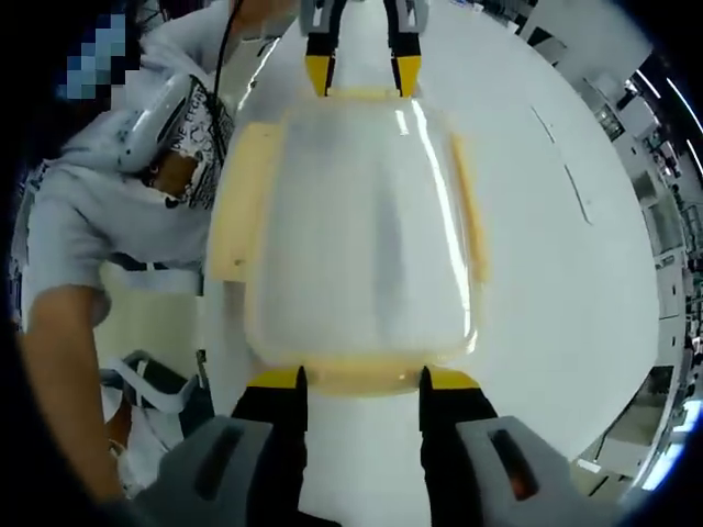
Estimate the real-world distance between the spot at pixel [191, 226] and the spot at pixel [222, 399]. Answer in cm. Roughly 33.5 centimeters.
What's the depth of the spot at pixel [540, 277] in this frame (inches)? About 9.1 inches from the camera.
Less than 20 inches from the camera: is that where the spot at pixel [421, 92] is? yes
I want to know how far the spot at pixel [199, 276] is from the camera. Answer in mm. Around 407 millimeters.
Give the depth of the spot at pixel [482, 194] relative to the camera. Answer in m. Roughly 0.248 meters.
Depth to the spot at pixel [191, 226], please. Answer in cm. The camera is 35.2 centimeters from the spot at pixel [191, 226].
